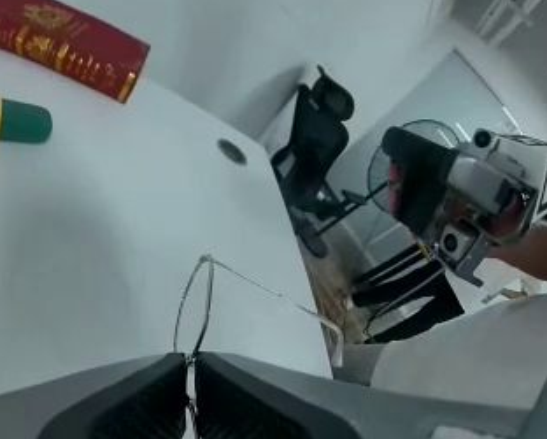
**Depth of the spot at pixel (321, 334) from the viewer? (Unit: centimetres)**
About 35.3 cm.

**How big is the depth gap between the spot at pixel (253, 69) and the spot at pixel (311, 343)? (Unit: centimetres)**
About 75.4 cm.

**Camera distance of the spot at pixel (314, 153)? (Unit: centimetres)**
About 155.7 cm.

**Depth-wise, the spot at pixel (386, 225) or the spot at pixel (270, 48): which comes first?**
The spot at pixel (270, 48).

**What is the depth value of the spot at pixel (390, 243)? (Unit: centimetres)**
About 330.7 cm.

